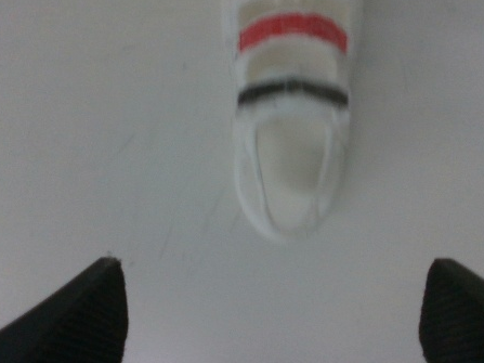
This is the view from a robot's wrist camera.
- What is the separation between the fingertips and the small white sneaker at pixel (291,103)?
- The separation between the fingertips and the small white sneaker at pixel (291,103) measures 9.2 centimetres.
